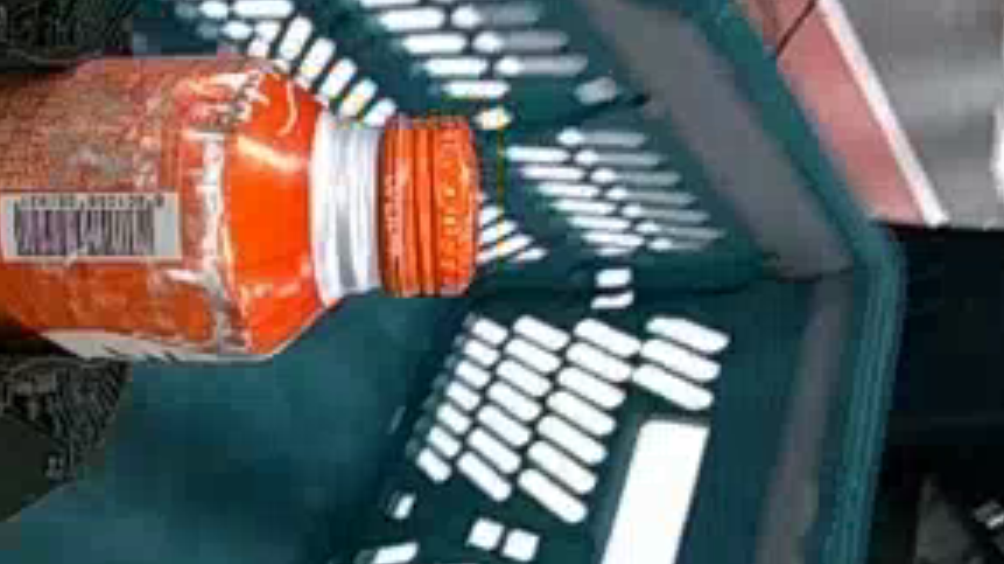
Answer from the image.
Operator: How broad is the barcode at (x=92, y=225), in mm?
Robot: About 13 millimeters
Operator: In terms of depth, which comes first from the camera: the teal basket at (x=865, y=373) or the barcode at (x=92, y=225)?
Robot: The barcode
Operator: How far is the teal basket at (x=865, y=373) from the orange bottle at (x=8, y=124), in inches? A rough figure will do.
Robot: About 12 inches
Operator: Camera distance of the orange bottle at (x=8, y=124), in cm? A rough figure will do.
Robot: About 15 centimeters
